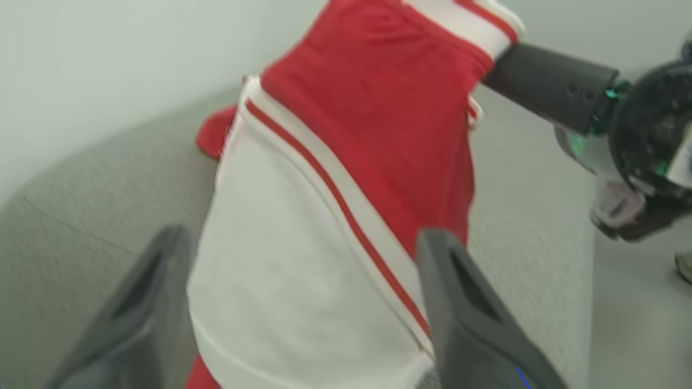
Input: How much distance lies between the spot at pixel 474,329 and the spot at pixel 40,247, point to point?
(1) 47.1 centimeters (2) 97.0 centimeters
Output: 1
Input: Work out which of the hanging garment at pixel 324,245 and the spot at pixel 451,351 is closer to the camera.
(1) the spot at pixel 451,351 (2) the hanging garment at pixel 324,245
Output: 1
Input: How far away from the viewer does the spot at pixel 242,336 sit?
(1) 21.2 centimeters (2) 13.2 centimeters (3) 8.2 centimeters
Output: 1
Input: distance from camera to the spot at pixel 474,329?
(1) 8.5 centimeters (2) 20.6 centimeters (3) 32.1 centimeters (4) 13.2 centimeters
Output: 1
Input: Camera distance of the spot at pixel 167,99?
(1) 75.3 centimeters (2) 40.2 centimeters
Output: 1
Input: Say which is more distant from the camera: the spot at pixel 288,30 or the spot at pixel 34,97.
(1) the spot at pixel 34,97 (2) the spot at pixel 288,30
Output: 2
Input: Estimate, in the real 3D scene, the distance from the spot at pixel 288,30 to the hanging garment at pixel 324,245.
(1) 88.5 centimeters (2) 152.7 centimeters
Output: 1
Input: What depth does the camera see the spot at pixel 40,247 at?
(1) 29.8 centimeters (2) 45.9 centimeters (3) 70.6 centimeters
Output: 2
